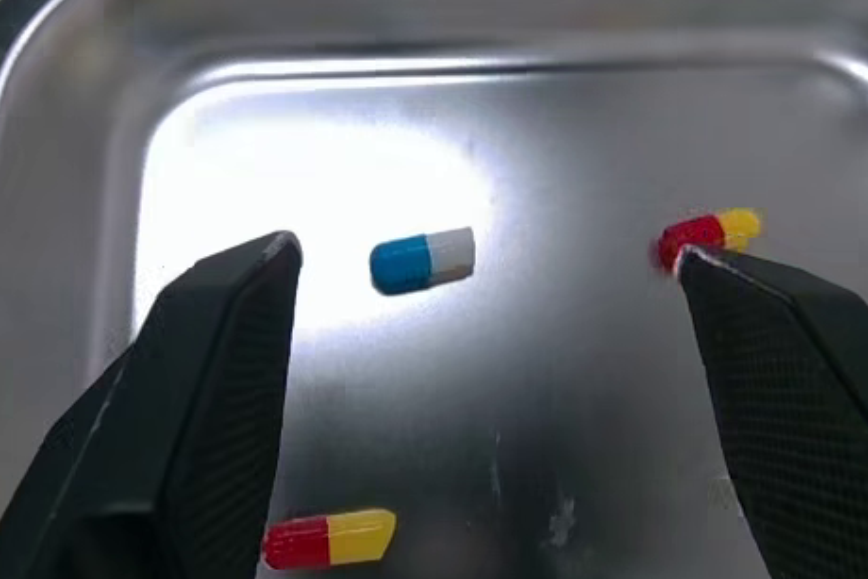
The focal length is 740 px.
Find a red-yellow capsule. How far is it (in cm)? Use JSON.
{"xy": [342, 538], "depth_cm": 11.8}
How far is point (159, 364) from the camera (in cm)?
6.7
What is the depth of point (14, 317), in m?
0.117
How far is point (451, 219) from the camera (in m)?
0.145
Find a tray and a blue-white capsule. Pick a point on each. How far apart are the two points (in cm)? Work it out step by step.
Tray: at (559, 74), depth ≈ 15.9 cm
Blue-white capsule: at (417, 263), depth ≈ 14.0 cm
Difference across the image ≈ 5.0 cm
Depth difference = 15.9 - 14.0 = 1.9 cm
Distance = sqrt(difference across the image^2 + depth difference^2) = sqrt(5.0^2 + 1.9^2) = 5.3 cm
